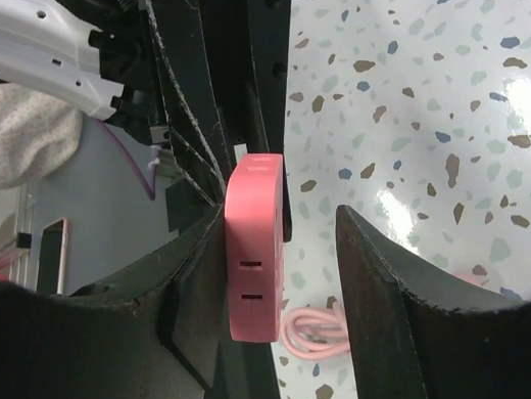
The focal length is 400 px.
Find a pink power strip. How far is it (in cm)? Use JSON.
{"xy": [254, 190], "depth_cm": 13.3}
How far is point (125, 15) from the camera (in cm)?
26.9
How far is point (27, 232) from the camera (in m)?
0.782
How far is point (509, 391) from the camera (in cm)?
3.8
